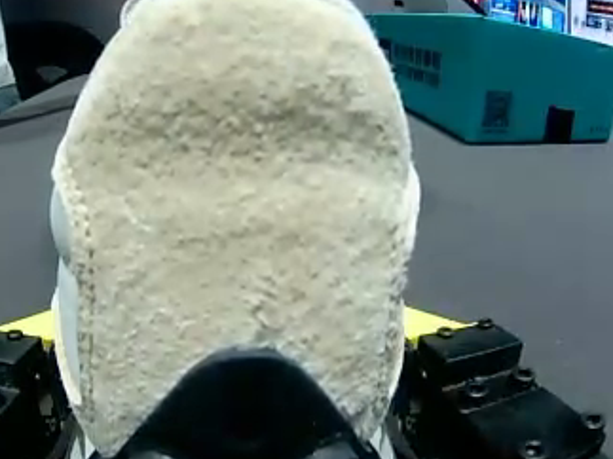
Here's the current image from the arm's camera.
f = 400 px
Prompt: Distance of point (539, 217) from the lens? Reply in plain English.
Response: Relative to the camera, point (539, 217) sits at a depth of 265 millimetres.

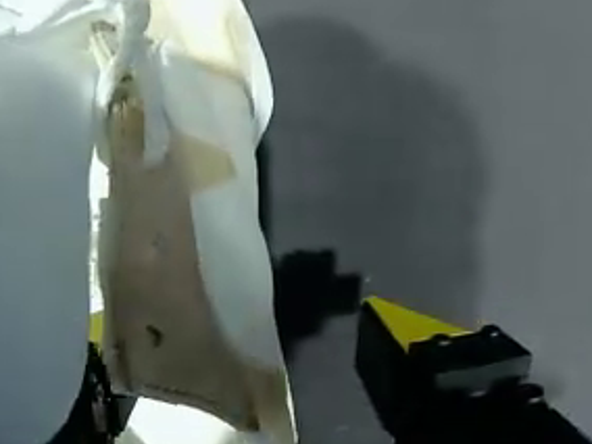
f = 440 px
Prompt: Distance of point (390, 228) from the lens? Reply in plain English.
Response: Relative to the camera, point (390, 228) sits at a depth of 186 millimetres.

